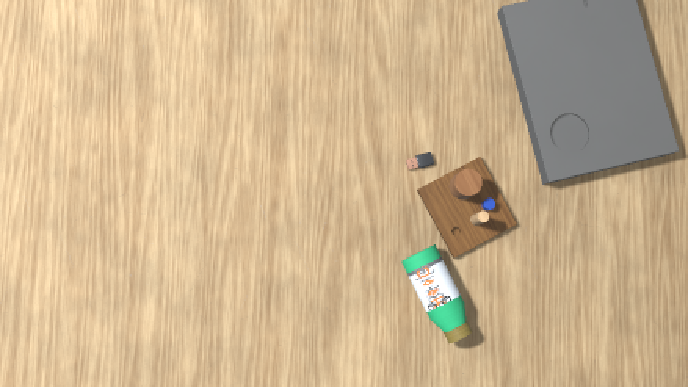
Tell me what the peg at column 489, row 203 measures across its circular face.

13 millimeters.

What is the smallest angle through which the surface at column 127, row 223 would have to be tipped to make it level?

0°.

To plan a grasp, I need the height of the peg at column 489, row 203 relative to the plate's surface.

13 millimeters.

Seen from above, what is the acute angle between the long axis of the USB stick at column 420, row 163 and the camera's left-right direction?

17°.

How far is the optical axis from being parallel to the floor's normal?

7°.

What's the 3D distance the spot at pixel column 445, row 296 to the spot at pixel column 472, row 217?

99 millimeters.

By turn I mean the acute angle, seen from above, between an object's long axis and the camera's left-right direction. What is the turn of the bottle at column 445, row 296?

63°.

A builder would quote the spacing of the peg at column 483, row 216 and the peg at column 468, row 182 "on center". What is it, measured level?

41 millimeters.

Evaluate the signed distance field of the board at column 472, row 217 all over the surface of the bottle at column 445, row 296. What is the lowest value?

17 millimeters.

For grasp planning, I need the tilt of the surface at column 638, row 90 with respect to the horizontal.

0°.

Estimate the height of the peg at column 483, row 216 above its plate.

43 millimeters.

